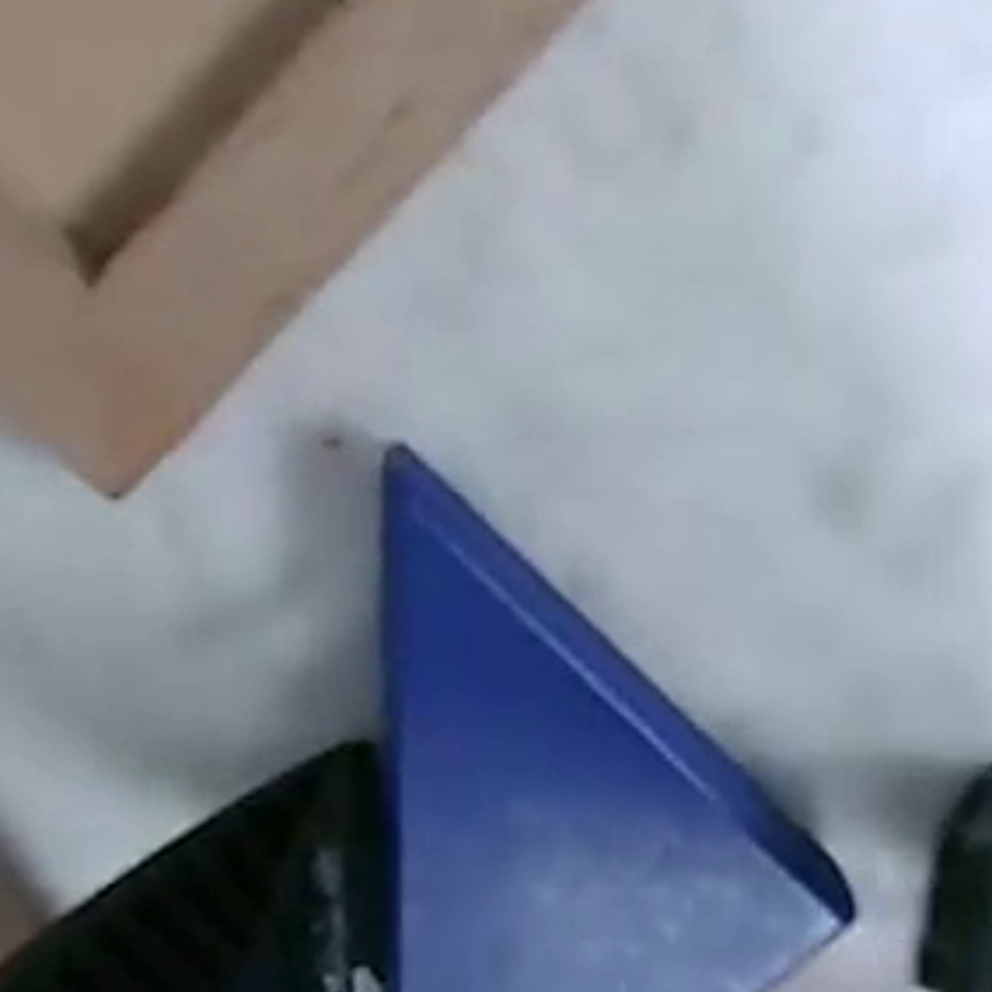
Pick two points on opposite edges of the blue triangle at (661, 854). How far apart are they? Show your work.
Physical size: about 3.1 cm
Edge pixels: (396, 854), (822, 854)
Size in the image = 822 - 396 = 426 px
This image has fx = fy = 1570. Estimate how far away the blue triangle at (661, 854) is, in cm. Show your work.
Distance = focal length * physical size / size in the image = 1570 * 3.1 / 426 = 11.4 cm
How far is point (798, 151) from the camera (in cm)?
10.2
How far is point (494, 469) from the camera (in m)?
0.110
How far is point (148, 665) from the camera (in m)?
0.116
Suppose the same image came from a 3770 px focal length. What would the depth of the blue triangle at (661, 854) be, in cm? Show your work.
Distance = focal length * physical size / size in the image = 3770 * 3.1 / 426 = 27.4 cm
